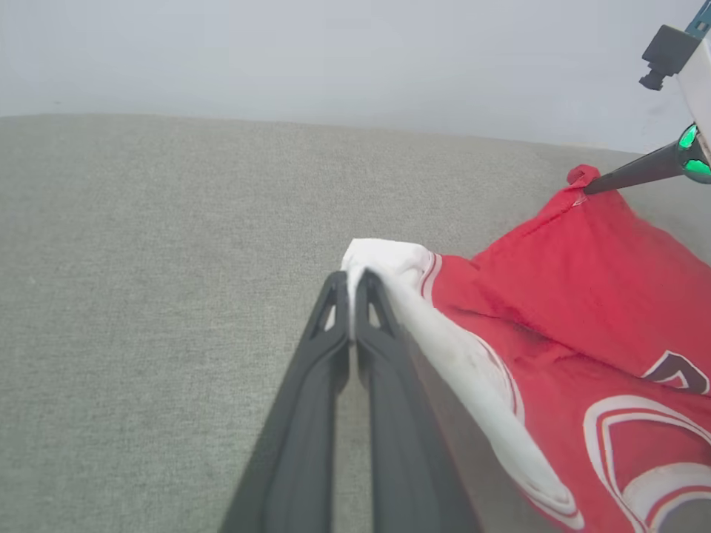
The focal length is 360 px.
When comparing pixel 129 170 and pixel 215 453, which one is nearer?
pixel 215 453

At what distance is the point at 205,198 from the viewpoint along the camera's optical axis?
31.5 centimetres

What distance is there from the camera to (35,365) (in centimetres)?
20.8

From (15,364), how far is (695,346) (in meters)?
0.474

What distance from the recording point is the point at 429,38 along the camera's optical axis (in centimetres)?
54.9

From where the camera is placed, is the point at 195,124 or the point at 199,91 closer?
the point at 195,124

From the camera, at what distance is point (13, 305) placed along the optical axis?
0.229 m

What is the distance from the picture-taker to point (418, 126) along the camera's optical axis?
657mm

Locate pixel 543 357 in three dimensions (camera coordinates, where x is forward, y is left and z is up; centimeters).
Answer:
(25.3, -13.4, -6.5)

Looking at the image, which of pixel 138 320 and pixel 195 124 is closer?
pixel 138 320

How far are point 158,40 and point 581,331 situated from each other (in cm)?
62.3

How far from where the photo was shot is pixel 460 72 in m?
0.597

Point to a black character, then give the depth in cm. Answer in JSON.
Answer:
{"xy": [678, 370], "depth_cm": 26.1}

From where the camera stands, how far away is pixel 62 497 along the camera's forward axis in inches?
6.89

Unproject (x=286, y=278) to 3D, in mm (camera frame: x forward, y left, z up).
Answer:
(268, 50, -9)

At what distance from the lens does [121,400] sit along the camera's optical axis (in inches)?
7.99

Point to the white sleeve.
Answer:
[386, 260]

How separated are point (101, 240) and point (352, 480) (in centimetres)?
24.1

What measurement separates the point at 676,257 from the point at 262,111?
588 mm
